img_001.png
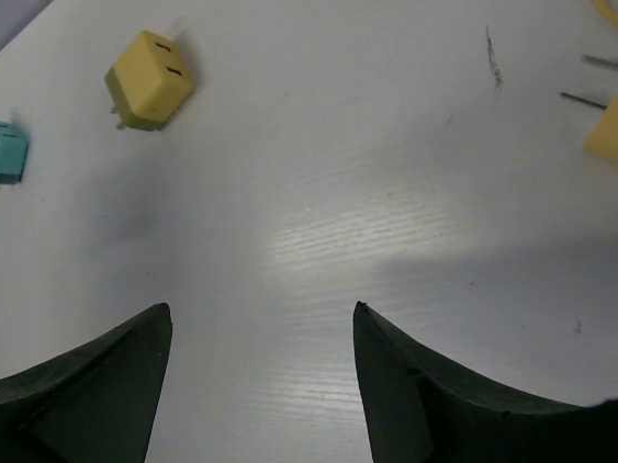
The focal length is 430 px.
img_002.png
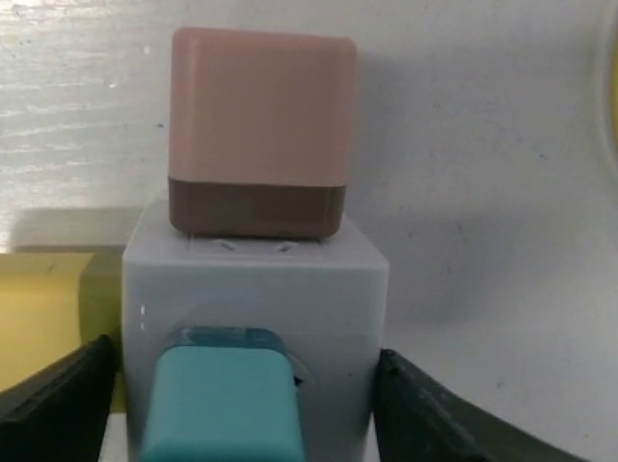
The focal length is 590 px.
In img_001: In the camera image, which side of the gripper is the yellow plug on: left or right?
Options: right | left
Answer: left
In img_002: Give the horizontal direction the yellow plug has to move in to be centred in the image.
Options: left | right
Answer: right
